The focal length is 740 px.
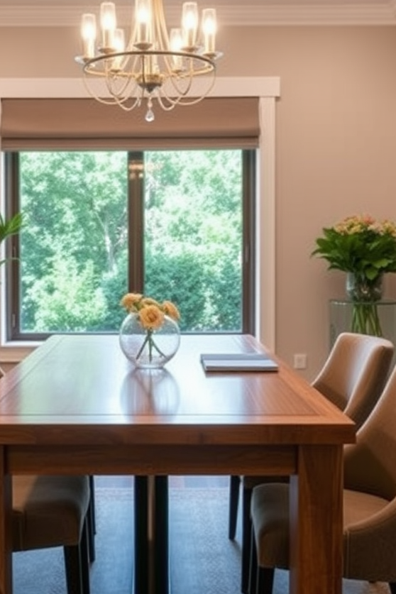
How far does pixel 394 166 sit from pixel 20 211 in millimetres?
2474

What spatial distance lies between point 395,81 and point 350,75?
30cm

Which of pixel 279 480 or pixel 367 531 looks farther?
pixel 279 480

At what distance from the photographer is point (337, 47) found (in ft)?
15.9

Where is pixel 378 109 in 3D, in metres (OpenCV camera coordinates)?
(1.16, -1.21, 4.88)

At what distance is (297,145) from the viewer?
16.0 ft

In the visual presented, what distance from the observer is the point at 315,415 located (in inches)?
71.5

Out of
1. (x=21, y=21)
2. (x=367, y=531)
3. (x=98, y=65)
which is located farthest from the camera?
(x=21, y=21)

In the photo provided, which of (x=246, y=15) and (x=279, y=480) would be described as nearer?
(x=279, y=480)

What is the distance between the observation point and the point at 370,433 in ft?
7.87

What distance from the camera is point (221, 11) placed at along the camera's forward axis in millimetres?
4727

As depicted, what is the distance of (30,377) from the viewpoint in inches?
94.2

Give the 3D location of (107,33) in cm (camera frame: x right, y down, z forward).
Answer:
(-33, -95, 265)

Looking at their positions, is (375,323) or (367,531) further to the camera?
(375,323)

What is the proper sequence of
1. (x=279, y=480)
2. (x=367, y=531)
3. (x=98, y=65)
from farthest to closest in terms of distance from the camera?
(x=98, y=65)
(x=279, y=480)
(x=367, y=531)

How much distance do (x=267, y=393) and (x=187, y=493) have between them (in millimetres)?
1834

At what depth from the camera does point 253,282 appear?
198 inches

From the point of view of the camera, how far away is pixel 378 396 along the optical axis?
257cm

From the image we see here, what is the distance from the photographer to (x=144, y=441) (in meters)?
1.70

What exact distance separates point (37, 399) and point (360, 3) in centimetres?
375

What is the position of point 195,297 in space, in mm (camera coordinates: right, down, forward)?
(-20, 5, 5055)

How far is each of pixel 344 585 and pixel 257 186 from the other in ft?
9.28

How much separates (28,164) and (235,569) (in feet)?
10.2
